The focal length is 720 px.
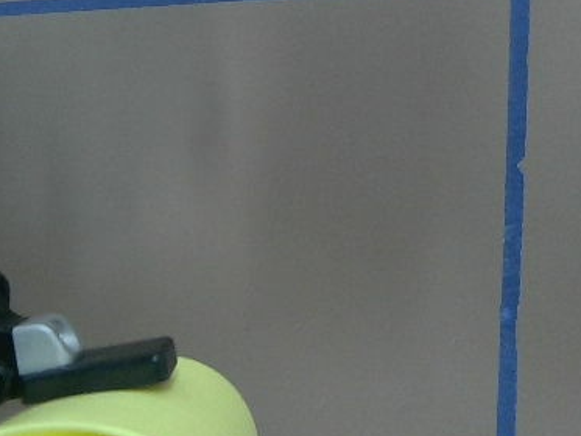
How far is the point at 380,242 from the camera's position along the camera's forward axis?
42.0 centimetres

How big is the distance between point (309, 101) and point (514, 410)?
0.20 metres

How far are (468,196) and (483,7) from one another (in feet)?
0.34

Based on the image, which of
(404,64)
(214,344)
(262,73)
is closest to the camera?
(404,64)

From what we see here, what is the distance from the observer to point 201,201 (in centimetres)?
45.3

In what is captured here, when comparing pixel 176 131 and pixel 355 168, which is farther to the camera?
pixel 176 131

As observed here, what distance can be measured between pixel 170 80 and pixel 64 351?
301 mm

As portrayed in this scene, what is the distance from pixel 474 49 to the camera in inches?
15.47

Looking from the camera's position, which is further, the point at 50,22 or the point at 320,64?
the point at 50,22

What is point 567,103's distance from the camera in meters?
0.38

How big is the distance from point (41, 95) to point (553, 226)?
33.6cm

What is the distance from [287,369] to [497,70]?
0.21 meters

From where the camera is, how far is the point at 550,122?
0.39 metres

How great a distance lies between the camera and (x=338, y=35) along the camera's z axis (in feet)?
1.36

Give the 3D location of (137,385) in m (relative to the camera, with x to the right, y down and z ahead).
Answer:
(-0.037, 0.040, 0.176)

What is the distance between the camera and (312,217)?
0.43m

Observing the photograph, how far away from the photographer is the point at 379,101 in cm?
41.1

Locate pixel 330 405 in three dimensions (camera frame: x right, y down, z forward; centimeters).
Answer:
(2.3, 11.1, 44.0)

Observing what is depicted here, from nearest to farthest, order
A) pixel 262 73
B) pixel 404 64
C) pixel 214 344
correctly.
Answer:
pixel 404 64 < pixel 262 73 < pixel 214 344

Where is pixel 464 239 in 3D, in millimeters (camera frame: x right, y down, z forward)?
(96, 11, 405)

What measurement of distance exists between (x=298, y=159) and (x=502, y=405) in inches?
6.95

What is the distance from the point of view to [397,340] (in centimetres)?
42.3

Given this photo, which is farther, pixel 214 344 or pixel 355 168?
pixel 214 344
